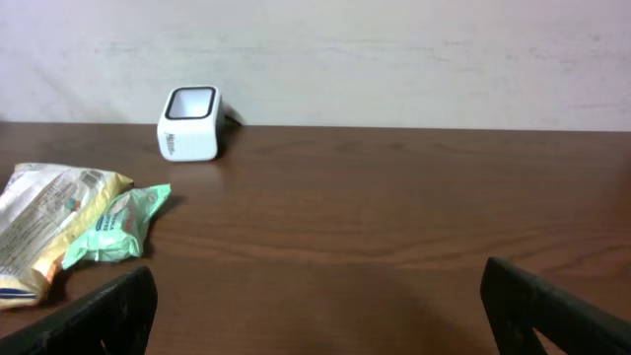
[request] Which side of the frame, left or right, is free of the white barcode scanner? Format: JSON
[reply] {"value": "right"}
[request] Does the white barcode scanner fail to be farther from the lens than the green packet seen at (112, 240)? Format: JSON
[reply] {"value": "no"}
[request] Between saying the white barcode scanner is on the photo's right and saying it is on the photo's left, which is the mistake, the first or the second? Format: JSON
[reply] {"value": "the first"}
